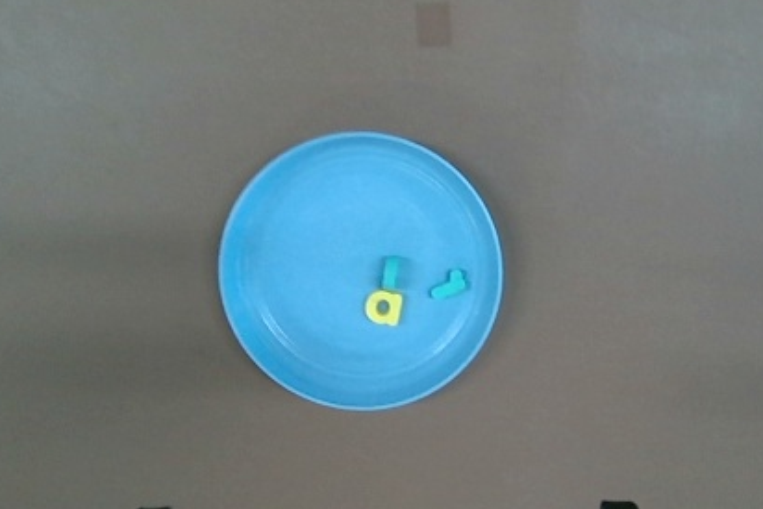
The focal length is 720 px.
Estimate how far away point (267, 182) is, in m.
0.495
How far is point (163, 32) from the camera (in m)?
0.494
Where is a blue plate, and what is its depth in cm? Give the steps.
Position in the image: (350, 200)
Endpoints: (219, 270), (502, 270)
Size in pixels = 502 - 219 = 283 px
Physical size: about 19.8 cm
Distance from the camera = focal length * physical size / size in pixels = 720 * 19.8 / 283 = 50.4 cm
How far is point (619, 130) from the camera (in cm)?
51.4
